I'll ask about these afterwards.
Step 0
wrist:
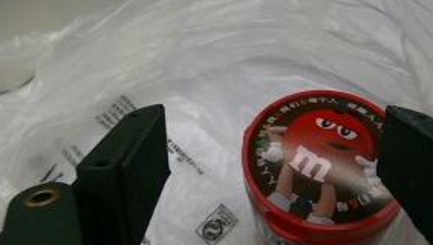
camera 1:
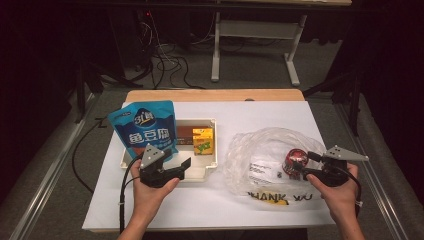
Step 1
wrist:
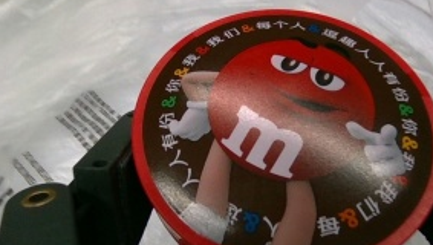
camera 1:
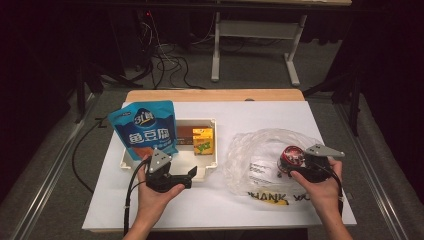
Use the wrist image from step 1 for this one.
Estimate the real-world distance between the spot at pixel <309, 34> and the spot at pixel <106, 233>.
0.068 metres
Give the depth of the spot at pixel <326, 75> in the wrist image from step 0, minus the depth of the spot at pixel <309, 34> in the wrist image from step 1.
0.155 metres
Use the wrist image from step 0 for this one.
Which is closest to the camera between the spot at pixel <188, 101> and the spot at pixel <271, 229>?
the spot at pixel <271, 229>
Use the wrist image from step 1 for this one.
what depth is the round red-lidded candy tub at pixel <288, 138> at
0.070 metres
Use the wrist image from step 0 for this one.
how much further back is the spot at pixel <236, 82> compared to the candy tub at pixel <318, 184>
0.140 metres
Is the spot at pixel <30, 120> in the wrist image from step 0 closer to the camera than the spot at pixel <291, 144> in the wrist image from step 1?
no
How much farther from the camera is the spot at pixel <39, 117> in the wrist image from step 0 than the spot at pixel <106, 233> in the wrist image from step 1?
0.155 metres
